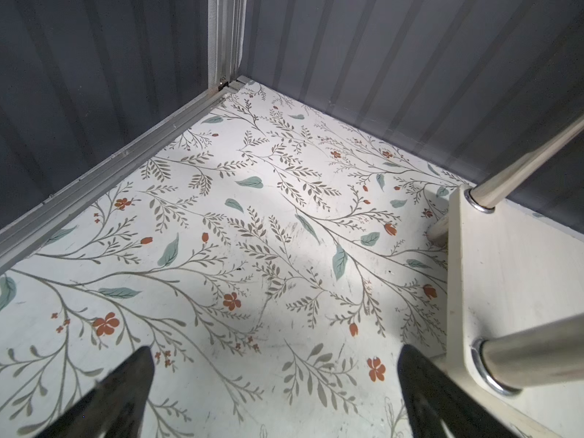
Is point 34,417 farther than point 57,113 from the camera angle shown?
No

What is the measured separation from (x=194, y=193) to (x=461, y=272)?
0.821ft

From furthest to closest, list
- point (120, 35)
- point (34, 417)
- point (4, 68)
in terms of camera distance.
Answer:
1. point (120, 35)
2. point (4, 68)
3. point (34, 417)

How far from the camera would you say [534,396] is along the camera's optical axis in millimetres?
156

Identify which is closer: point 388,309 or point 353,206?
point 388,309

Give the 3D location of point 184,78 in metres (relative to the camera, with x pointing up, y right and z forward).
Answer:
(0.214, -0.176, 0.389)

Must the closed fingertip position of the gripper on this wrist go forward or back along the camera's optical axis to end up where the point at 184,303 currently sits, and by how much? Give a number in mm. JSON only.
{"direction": "forward", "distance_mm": 97}

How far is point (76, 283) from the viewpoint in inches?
6.97

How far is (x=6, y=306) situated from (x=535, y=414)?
34.1 centimetres

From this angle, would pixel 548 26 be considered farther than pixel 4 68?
Yes

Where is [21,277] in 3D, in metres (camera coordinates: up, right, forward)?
(-0.041, -0.201, 0.169)

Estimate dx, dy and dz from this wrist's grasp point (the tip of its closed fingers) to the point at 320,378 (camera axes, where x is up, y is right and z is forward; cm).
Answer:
(-6.2, 2.9, 9.5)

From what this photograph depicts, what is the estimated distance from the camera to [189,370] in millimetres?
167

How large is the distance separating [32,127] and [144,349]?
0.265 metres

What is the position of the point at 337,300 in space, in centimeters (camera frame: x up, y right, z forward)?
(-7.0, 4.1, 23.0)

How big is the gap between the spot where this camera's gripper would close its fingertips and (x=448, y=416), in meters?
0.055

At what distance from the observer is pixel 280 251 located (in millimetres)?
243

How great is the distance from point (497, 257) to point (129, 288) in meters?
0.305

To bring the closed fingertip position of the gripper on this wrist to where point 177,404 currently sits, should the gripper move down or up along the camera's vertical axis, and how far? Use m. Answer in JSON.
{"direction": "down", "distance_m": 0.062}

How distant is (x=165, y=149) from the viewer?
0.918 ft

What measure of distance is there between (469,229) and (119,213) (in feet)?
1.060

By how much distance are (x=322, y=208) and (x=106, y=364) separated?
23.4cm

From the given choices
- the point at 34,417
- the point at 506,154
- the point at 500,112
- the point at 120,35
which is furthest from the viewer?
the point at 506,154

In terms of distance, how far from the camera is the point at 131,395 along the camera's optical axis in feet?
0.253

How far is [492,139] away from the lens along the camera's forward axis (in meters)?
0.408

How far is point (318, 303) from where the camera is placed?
224 mm

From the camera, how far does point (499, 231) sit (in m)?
0.244
